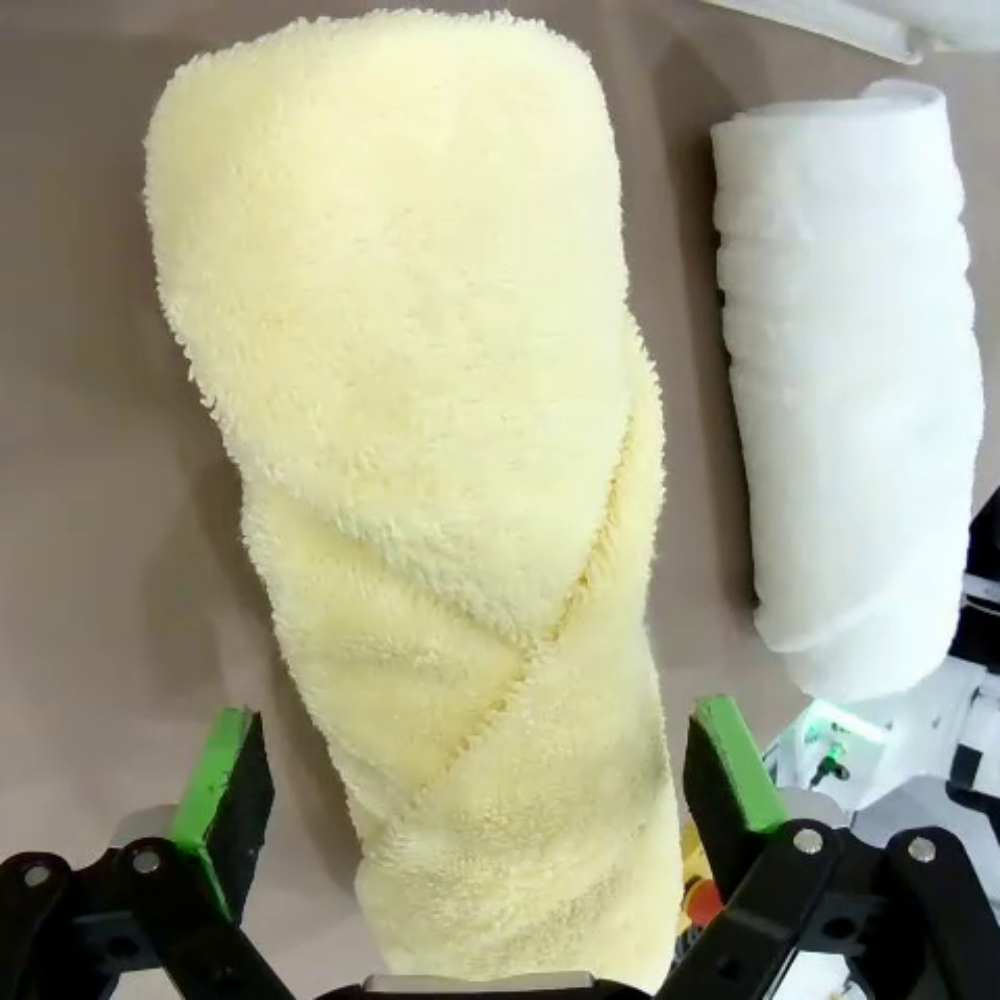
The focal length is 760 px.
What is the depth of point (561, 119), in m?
0.107
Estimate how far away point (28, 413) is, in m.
0.130
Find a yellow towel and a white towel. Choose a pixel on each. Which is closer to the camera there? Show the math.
Yellow towel: pixel (428, 480), depth ≈ 11.0 cm
White towel: pixel (853, 376), depth ≈ 20.3 cm
Depths: 11.0 < 20.3
Answer: yellow towel
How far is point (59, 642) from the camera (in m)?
0.141
